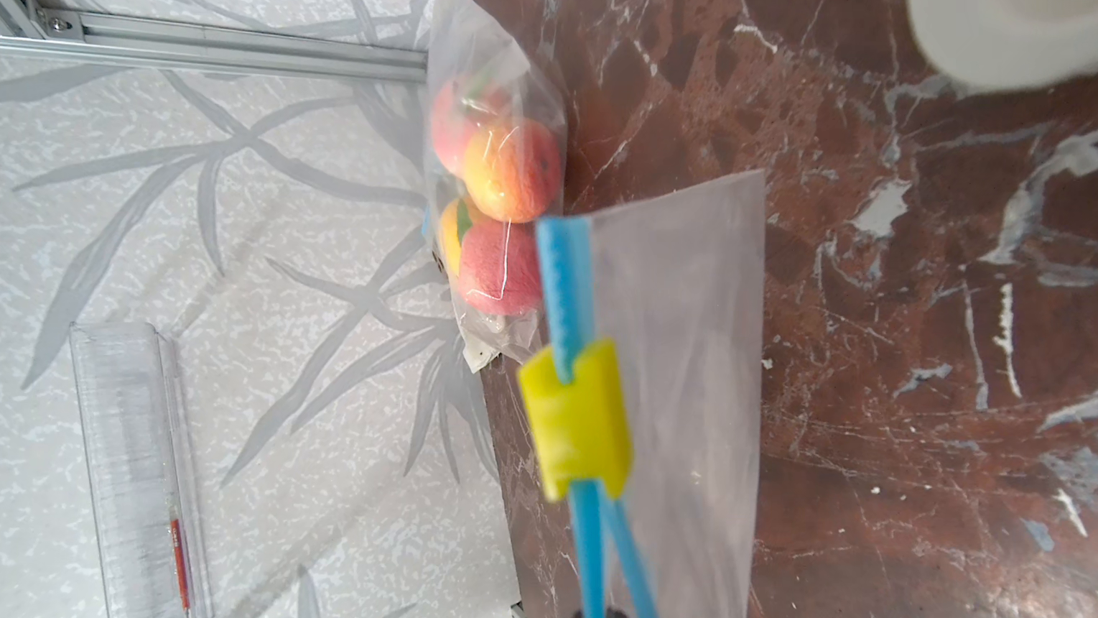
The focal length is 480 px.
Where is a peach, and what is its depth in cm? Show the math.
Position in the image: (513, 164)
Opposite edges: (462, 170), (563, 170)
Span in the image = 563 - 462 = 101 px
Actual span: about 7.0 cm
Depth = focal length * actual span / span in the image = 480 * 7.0 / 101 = 33.3 cm
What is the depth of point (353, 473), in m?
0.62
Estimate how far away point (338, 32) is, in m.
0.60
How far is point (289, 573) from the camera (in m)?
0.58
